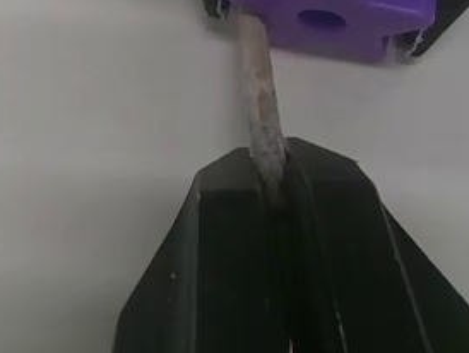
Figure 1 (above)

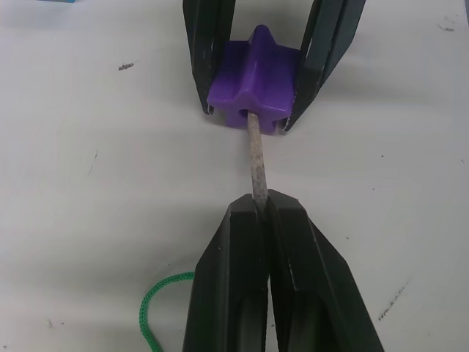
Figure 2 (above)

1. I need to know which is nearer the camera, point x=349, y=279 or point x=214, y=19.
Point x=349, y=279.
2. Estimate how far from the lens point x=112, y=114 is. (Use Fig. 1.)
4.6in.
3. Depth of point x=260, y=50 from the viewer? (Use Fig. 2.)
4.2in.
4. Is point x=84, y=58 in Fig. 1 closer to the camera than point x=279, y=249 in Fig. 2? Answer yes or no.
No.
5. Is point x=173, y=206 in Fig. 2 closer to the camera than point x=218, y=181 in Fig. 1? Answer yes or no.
No.
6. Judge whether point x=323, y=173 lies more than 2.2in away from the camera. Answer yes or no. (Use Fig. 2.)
Yes.
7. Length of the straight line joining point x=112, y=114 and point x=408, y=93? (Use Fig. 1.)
2.0in.
